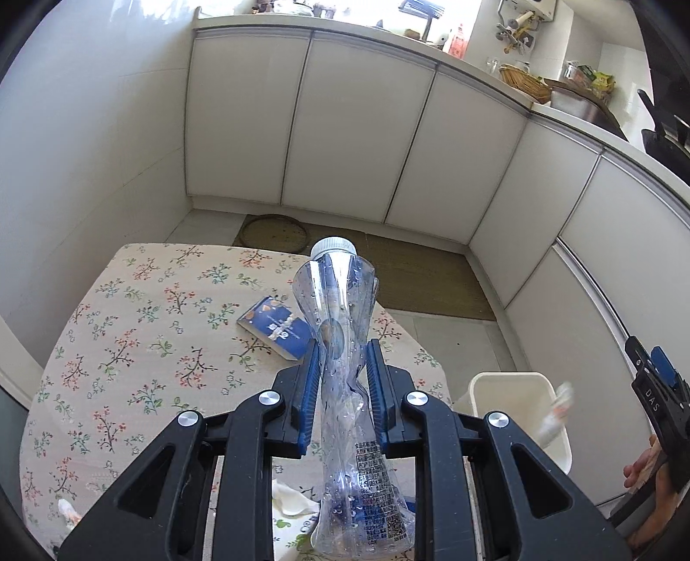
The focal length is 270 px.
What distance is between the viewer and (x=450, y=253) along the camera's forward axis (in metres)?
1.172

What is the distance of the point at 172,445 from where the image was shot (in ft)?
0.161

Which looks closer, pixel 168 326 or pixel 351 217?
pixel 168 326

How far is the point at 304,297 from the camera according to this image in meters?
0.134

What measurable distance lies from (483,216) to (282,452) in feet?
3.828

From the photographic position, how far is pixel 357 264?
0.455 feet

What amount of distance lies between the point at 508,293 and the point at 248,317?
850 millimetres

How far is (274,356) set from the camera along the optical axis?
33.4 cm

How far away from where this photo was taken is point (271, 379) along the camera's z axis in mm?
312

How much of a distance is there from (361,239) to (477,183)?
1.712 feet

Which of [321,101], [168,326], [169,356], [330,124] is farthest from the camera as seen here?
[330,124]

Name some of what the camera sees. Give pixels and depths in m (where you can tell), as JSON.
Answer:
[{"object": "bin", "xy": [510, 390], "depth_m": 0.402}, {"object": "crumpled white tissue", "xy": [289, 498], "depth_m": 0.189}, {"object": "blue carton", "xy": [276, 326], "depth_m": 0.343}, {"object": "crushed clear plastic bottle", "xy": [345, 390]}, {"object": "flowered table", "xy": [128, 346], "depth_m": 0.273}, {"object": "wad", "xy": [556, 413]}]

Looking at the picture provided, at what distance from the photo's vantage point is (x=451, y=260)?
113.1 cm

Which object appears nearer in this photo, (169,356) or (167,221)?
(169,356)

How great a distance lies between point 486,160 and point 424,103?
32.5 cm

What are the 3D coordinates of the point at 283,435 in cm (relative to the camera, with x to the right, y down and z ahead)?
(-1.7, 4.3, 6.5)

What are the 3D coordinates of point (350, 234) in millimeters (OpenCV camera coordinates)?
(21, -189, 1079)

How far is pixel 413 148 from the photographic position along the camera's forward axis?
0.828 meters
